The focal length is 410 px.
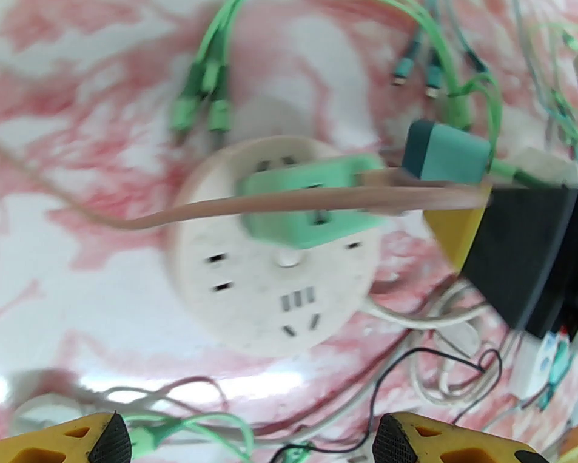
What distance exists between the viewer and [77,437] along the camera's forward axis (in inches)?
2.77

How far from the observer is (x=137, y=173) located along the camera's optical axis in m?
0.17

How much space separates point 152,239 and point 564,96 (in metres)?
0.43

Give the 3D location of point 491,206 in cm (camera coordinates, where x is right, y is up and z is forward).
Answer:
(7.5, 0.9, 13.7)

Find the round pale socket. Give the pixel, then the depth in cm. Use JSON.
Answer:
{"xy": [261, 286], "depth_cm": 17.6}

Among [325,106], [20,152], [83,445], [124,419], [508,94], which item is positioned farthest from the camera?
[508,94]

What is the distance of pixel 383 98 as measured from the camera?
227 millimetres

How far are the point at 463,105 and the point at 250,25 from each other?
145mm

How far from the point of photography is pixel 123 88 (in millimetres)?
163

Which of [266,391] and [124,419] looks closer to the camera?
[124,419]

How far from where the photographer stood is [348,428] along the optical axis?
0.26m

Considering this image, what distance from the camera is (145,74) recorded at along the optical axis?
6.54 inches

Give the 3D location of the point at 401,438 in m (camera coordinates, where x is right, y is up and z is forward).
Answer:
(0.025, -0.044, 0.078)

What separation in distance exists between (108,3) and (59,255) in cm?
11.8

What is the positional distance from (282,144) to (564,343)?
0.43 m

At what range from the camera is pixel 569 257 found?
0.12 metres

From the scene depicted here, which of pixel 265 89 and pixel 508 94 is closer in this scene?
pixel 265 89

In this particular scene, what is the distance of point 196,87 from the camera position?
0.564 ft
